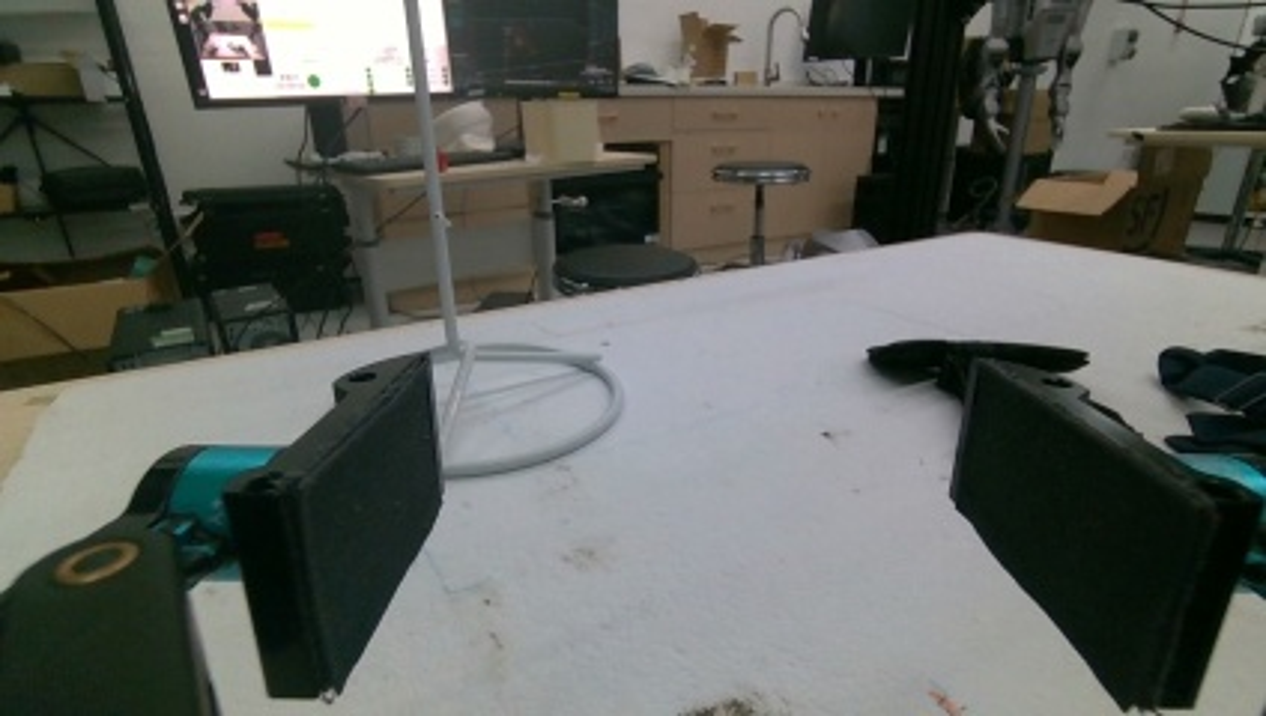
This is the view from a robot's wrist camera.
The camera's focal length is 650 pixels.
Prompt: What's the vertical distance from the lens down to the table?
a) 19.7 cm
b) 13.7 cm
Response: b

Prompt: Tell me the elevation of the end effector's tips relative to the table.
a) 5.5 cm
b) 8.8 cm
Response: b

